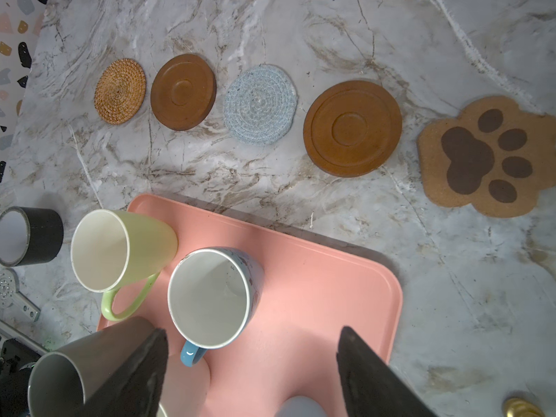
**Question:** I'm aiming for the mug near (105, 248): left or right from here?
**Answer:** Left

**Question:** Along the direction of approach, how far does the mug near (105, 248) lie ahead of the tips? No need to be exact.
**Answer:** 0.18 m

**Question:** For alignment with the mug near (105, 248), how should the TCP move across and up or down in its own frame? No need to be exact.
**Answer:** Left: 0.18 m, down: 0.09 m

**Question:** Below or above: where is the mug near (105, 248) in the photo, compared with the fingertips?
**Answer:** Above

